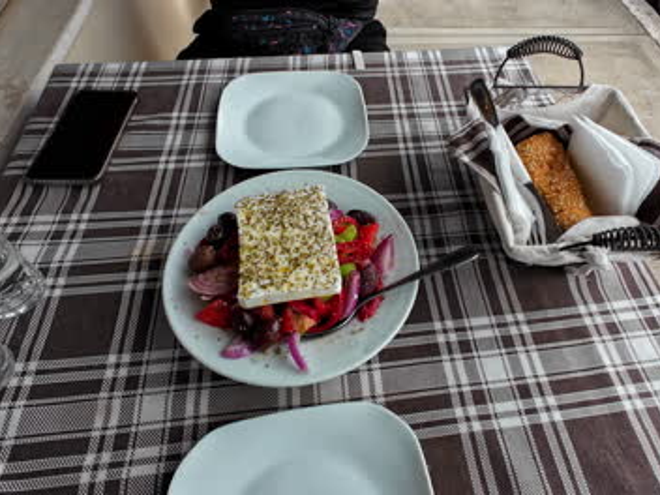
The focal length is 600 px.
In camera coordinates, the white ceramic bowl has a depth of fifty-two centimetres.
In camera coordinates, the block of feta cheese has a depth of fifty-six centimetres.
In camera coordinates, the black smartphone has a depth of seventy centimetres.
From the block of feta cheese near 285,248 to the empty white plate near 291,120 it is twenty-four centimetres.
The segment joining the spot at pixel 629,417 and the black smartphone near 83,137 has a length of sixty-five centimetres.
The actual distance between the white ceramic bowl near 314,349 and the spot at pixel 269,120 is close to thirty-three centimetres.
